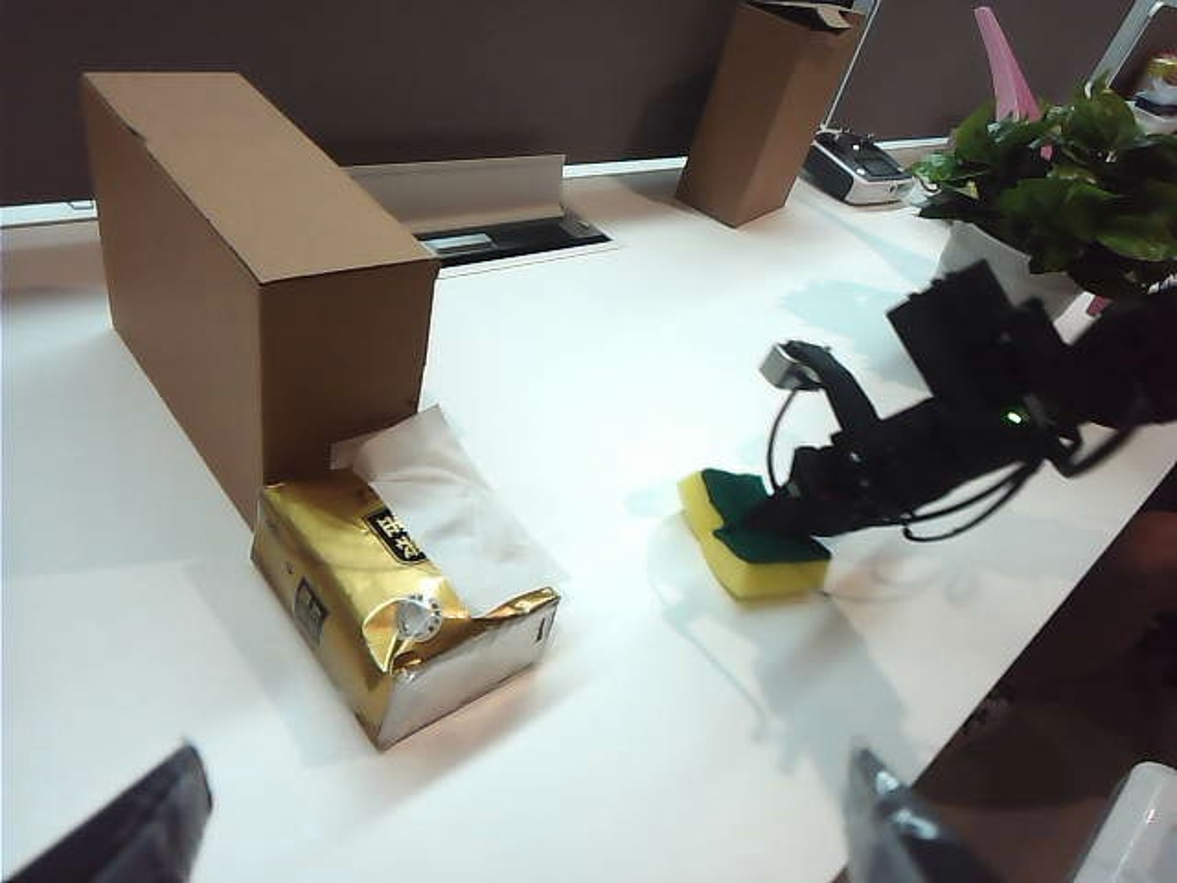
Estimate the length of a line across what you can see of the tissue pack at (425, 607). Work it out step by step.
Real size ≈ 14.1 cm
Endpoints: (334, 471), (483, 694)
Size in pixels = √((483 − 334)² + (694 − 471)²) = 268 px
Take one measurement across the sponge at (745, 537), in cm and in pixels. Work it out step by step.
Real size ≈ 10.5 cm
Endpoints: (690, 477), (798, 593)
Size in pixels = √((798 − 690)² + (593 − 477)²) = 158 px
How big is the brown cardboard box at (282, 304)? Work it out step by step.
Real size ≈ 25.2 cm
Endpoints: (127, 74), (366, 429)
Size in pixels = √((366 − 127)² + (429 − 74)²) = 428 px
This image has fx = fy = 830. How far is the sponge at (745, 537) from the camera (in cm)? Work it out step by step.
Depth = focal length × real size ÷ size in pixels = 830 × 10.5 ÷ 158 = 55.2 cm
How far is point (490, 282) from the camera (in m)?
0.779
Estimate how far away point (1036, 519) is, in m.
0.715
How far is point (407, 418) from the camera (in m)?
0.473
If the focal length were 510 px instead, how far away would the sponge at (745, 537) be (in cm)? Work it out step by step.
Depth = focal length × real size ÷ size in pixels = 510 × 10.5 ÷ 158 = 33.9 cm
